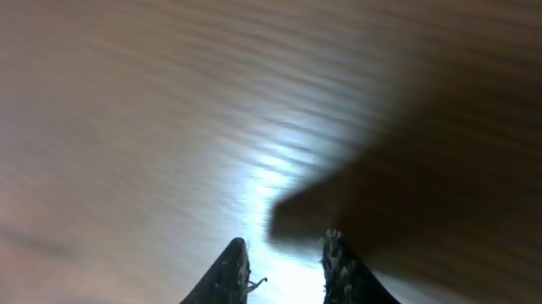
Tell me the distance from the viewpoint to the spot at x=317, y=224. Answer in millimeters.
97 millimeters

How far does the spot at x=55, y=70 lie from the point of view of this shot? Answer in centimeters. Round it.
13 centimeters

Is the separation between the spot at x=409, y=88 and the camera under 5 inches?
yes

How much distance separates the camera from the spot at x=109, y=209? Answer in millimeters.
133 millimeters

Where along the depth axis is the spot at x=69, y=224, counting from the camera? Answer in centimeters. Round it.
15 centimeters

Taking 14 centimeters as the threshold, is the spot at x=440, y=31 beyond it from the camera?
no

